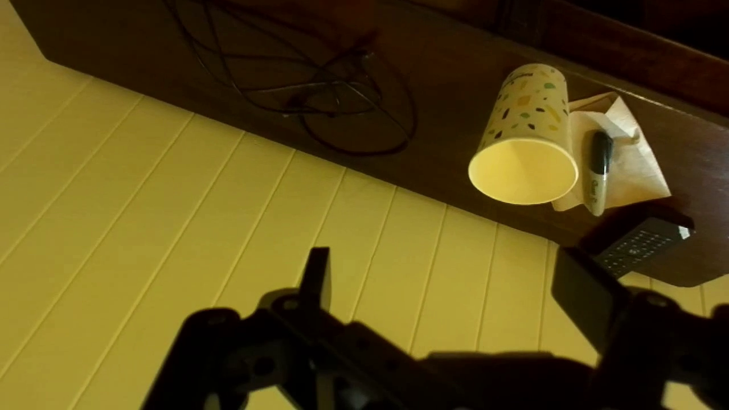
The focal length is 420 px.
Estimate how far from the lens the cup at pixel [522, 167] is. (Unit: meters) The cup at pixel [522, 167] sits about 0.387 meters away.
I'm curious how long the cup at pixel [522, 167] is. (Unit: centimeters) Around 12.5 centimeters, longest side.
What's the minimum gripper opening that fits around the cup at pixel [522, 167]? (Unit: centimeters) 7.5 centimeters
